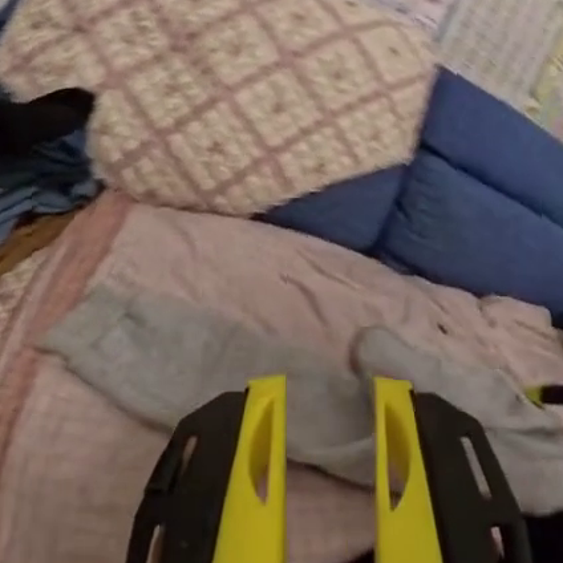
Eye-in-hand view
Depth-wise, of pixel 146,150 and pixel 311,372, the nearer is pixel 311,372.
Along the camera's viewing axis, pixel 41,534 is 28.6 cm out.
Pixel 110,150 lies at roughly 99.5 cm from the camera.
The depth at pixel 193,251 is 88.8 cm.
From pixel 146,150 to pixel 41,534 it is 96.0 cm.
